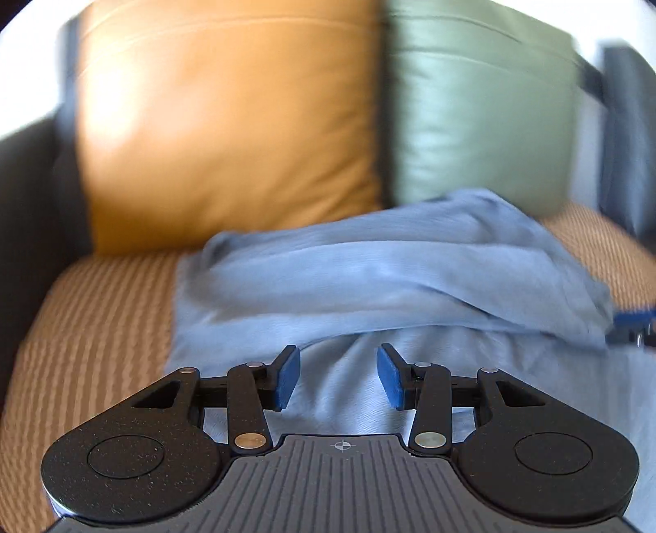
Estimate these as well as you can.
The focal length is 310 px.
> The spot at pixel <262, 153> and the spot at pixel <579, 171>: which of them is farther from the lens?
spot at pixel <579, 171>
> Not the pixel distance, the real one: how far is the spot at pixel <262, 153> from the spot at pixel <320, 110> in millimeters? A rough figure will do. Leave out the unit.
82
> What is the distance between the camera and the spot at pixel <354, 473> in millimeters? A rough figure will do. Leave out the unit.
50
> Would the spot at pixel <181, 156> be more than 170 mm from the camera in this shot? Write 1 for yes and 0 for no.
1
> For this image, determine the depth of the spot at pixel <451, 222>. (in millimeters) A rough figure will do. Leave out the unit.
304
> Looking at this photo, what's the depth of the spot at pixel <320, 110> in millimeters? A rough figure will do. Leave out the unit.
311
